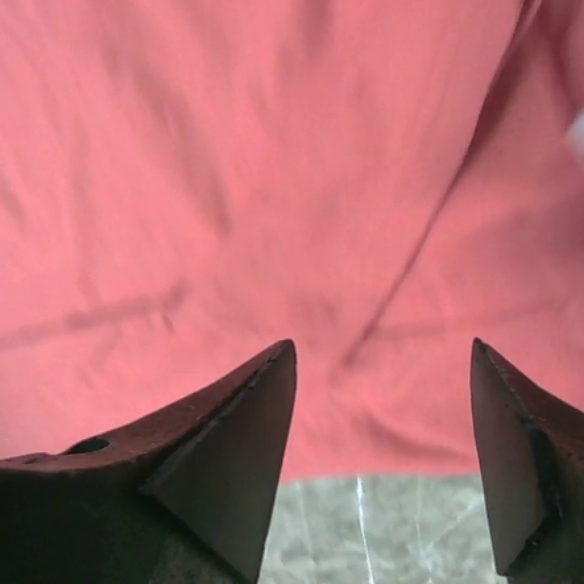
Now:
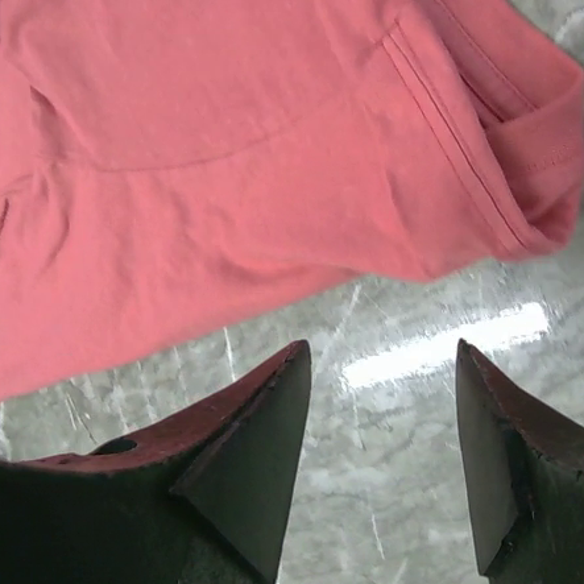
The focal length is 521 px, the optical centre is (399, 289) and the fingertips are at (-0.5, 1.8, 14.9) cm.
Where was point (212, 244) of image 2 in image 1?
[360, 406]
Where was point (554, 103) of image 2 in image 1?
out of view
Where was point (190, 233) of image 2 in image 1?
[334, 391]
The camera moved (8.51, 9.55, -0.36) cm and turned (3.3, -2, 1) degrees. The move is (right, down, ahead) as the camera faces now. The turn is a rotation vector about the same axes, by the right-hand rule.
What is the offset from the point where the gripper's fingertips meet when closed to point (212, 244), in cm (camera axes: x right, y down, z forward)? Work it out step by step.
Same point in image 1: (360, 406)
Lens distortion: small
Without the rotation = (360, 406) rotated by (-3.3, 2, -1) degrees = (380, 438)
Shift in y = 438 - 244 = 194 px
Pixels from centre = 438 - 289 = 149 px
Depth = (focal length · move down - pixels from centre · move ahead) / shift = (521 · 9.55 - 149 · (-0.36)) / 194 = (4975.55 - (-53.64)) / 194 = 5029.19 / 194 = 25.9 cm
Right of the camera = (x - centre x) · depth / focal length = (212 - 399) · 25.9 / 521 = -9.3 cm
Down from the camera = (y - centre y) · depth / focal length = (244 - 289) · 25.9 / 521 = -2.2 cm
From the fingertips = (right, down, depth) - fingertips = (-9.3, -2.2, 25.9) - (-0.5, 1.8, 14.9) = (-8.8, -4.0, 11.0) cm
Would closing now pinch that exact spot? no
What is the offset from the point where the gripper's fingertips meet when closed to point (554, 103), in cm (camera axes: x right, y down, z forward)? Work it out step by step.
Same point in image 1: out of view, so can't triangulate
Estimated depth ≈ 16.6 cm
Right of the camera = (x - centre x) · depth / focal length = (554 - 399) · 16.6 / 521 = 4.9 cm
Down from the camera = (y - centre y) · depth / focal length = (103 - 289) · 16.6 / 521 = -5.9 cm
From the fingertips = (right, down, depth) - fingertips = (4.9, -5.9, 16.6) - (-0.5, 1.8, 14.9) = (5.4, -7.7, 1.7) cm
Would closing now pinch that exact spot? no
